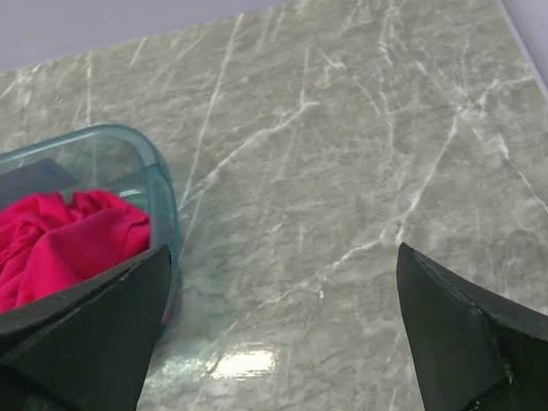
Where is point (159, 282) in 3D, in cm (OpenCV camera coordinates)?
(-3.9, 2.6, 14.0)

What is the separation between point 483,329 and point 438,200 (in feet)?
1.083

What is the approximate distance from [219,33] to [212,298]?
378mm

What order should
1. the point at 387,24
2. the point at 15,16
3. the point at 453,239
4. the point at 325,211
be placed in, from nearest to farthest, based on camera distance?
the point at 453,239 → the point at 325,211 → the point at 387,24 → the point at 15,16

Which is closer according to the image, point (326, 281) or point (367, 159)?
point (326, 281)

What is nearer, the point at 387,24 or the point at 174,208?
the point at 174,208

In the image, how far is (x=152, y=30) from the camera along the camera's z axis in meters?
0.605

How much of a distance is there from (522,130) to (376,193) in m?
0.163

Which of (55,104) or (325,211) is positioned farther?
(55,104)

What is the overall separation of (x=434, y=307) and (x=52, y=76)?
0.673 m

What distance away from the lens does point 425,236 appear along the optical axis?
371 millimetres

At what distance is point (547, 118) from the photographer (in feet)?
1.294

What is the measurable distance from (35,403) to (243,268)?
328mm

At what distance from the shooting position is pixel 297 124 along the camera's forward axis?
467 mm

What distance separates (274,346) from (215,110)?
0.968ft

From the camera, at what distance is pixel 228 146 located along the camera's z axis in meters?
0.477

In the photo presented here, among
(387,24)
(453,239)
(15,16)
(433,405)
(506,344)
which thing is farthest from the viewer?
(15,16)

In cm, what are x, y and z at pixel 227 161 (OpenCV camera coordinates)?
(-5.2, -5.1, 46.6)

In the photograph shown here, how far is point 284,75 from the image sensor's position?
507 mm

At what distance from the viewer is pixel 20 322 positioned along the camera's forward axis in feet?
0.270

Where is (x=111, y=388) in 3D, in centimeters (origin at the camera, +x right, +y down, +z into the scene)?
(-4.2, 4.7, 10.5)

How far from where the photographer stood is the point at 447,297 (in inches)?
3.79

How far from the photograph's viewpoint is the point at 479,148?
39.8cm
